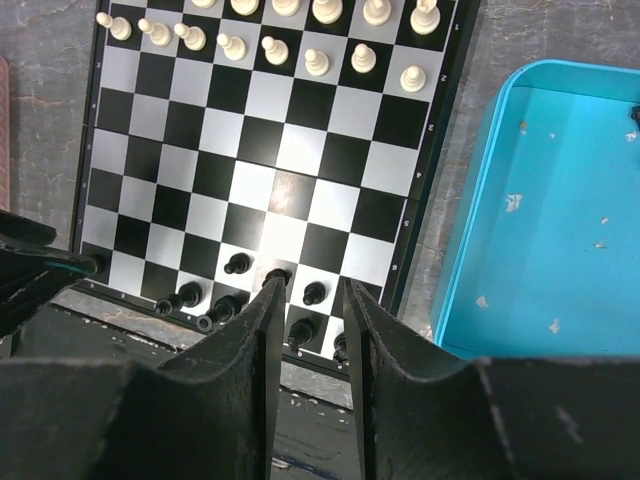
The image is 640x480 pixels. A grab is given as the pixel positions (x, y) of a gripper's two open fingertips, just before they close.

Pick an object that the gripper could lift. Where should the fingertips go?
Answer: [[266, 31], [286, 71]]

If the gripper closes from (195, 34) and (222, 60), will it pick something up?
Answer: No

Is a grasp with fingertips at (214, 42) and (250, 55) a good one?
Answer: Yes

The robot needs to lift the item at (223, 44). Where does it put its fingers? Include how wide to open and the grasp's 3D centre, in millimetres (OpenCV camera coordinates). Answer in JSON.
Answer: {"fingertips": [[211, 28], [254, 68]], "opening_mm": 44, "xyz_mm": [-60, -135, 273]}

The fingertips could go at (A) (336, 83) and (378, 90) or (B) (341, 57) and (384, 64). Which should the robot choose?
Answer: B

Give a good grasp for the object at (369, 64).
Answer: [[337, 73], [391, 48]]

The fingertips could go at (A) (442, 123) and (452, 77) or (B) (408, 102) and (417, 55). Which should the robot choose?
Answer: B

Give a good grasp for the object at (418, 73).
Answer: [[409, 105], [414, 52]]

